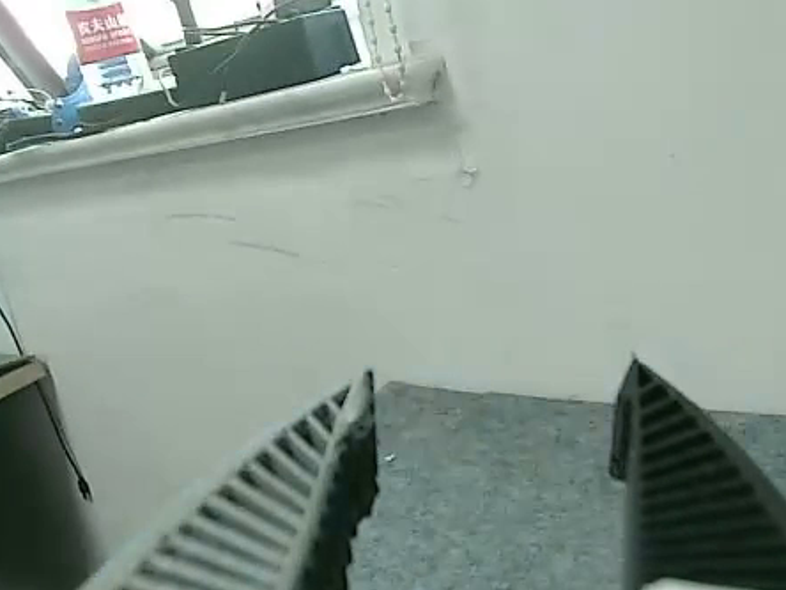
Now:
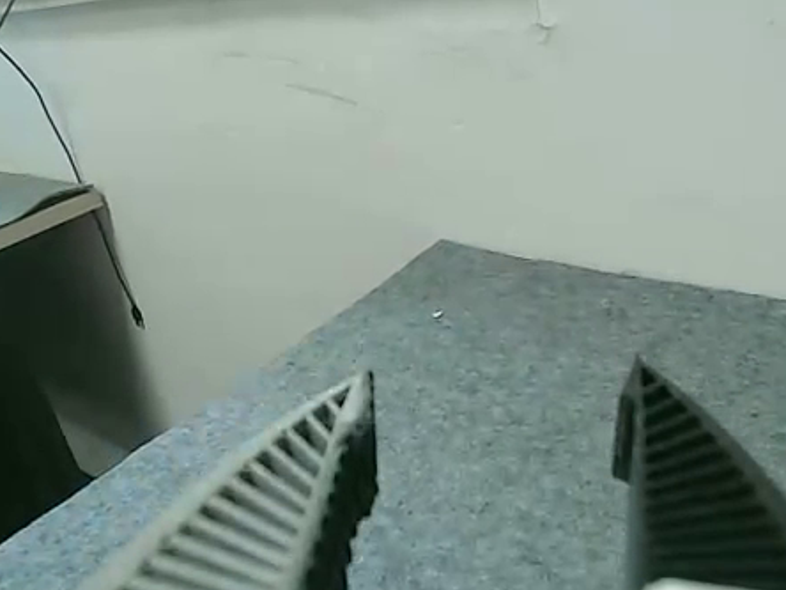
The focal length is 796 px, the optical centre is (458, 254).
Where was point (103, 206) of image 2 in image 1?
[46, 376]
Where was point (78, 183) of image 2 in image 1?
[20, 354]
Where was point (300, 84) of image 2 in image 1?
[241, 240]
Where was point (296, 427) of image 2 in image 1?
on the gripper
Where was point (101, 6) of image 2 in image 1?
[42, 180]
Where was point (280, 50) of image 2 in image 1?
[220, 210]
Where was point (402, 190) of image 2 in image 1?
[348, 334]
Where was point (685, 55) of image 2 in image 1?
[600, 189]
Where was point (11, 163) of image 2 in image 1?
out of view
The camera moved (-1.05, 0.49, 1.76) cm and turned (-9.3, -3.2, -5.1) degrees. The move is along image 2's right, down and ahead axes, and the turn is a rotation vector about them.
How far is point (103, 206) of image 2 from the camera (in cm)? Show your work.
In image 1: (46, 376)
Lens distortion: small
With the camera's turn undone = (46, 376) rotated by (9.3, 3.2, 5.1) degrees = (101, 211)
Shift in y = 211 - 206 = 5 px, too small to triangulate
Depth ≈ 106.5 cm
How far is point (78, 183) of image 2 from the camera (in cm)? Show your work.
In image 1: (20, 354)
Lens distortion: small
With the camera's turn undone = (20, 354) rotated by (9.3, 3.2, 5.1) degrees = (76, 187)
Shift in y = 187 - 183 = 4 px, too small to triangulate
Depth ≈ 107.0 cm
